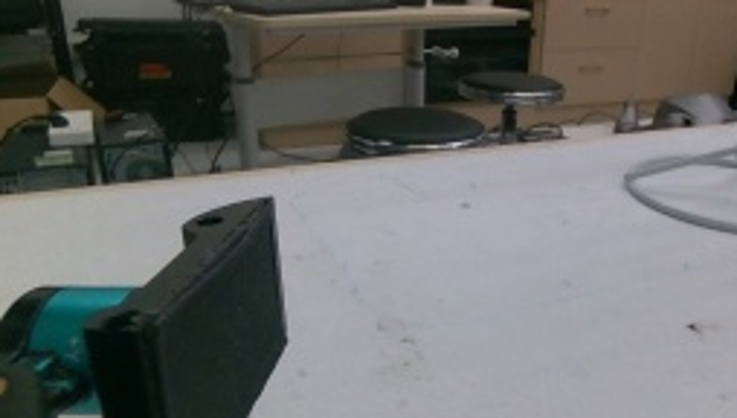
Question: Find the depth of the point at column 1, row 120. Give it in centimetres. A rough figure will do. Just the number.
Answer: 203

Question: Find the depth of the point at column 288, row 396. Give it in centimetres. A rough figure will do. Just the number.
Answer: 21

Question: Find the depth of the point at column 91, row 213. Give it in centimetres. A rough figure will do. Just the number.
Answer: 38

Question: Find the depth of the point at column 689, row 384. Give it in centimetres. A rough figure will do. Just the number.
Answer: 21

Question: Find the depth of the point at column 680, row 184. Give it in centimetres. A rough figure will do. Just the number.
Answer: 45

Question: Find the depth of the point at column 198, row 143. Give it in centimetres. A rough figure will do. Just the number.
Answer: 246

